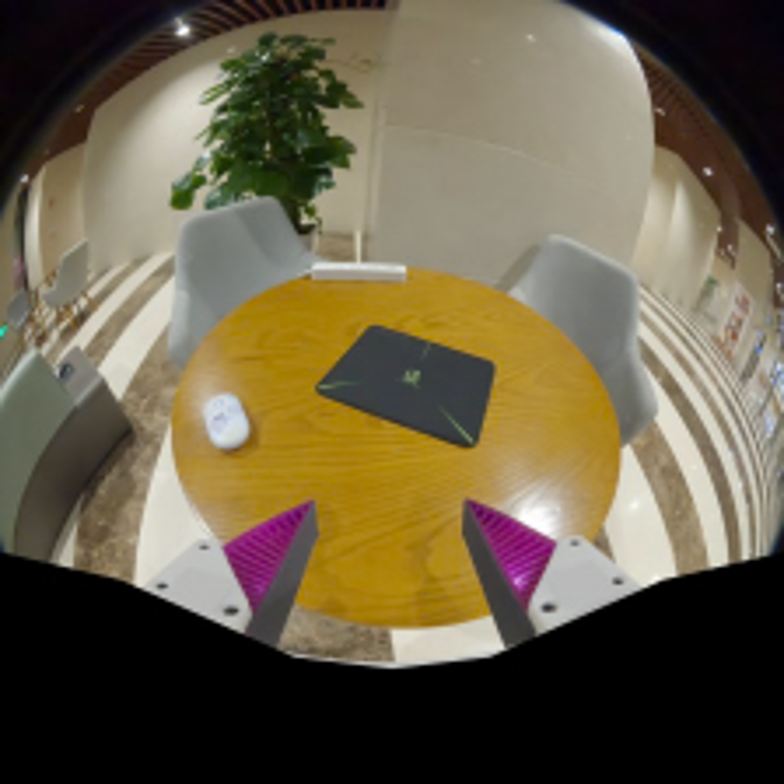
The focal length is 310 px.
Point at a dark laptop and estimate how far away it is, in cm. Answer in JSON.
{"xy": [425, 376], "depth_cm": 48.7}
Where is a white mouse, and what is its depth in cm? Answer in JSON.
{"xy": [225, 421], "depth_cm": 35.9}
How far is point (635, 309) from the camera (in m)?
0.94
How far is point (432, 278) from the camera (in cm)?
76.7
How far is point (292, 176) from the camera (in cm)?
124.0
